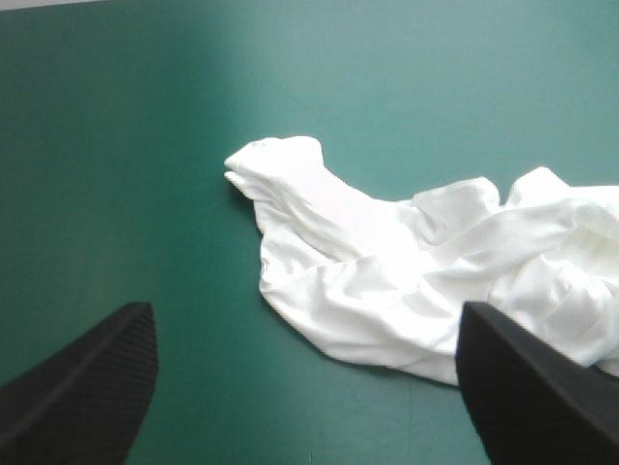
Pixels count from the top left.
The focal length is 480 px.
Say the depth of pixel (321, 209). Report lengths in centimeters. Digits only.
38.9
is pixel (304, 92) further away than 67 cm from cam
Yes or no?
No.
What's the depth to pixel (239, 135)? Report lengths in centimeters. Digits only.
47.0
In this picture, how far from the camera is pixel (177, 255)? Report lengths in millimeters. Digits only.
395
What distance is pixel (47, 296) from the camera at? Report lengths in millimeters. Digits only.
377
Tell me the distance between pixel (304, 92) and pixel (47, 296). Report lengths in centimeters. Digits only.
30.6
